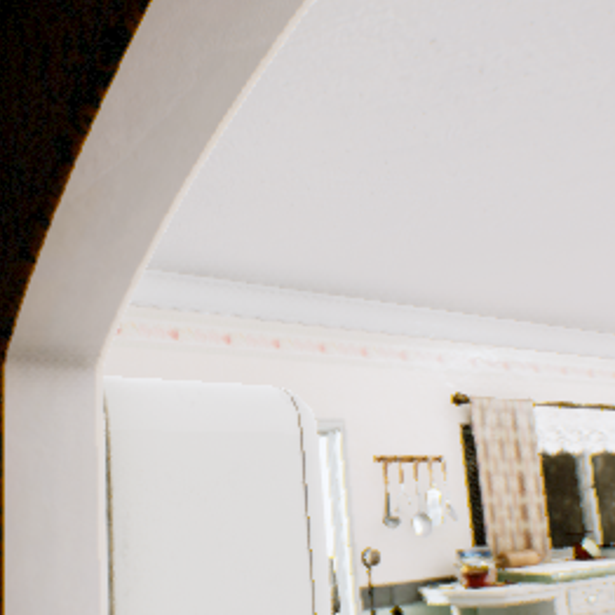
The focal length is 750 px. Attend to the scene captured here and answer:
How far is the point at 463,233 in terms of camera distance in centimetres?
463

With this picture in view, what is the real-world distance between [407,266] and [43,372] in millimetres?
3521

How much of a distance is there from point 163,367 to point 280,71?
2.39m

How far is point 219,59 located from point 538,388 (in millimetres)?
6082

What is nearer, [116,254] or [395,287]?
[116,254]

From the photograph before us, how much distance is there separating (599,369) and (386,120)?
16.9 ft

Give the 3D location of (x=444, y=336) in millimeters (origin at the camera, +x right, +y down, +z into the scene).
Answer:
(1096, 277, 6318)

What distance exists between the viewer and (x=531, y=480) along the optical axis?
6.39 m

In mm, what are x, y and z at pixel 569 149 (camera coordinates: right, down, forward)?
(1186, -706, 3703)

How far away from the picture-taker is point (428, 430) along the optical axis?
5.98 meters

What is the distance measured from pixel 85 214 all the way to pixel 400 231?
305cm

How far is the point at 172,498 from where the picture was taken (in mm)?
2091

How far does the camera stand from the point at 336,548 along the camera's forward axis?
5.20 m

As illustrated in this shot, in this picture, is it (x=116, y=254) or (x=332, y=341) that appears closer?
(x=116, y=254)

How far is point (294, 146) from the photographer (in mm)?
3410

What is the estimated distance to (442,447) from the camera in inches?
237

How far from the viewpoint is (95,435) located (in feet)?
6.28

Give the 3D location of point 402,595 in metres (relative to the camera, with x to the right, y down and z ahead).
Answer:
(0.68, 2.12, 5.38)

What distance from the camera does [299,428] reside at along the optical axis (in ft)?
8.00

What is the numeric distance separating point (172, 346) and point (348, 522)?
178cm
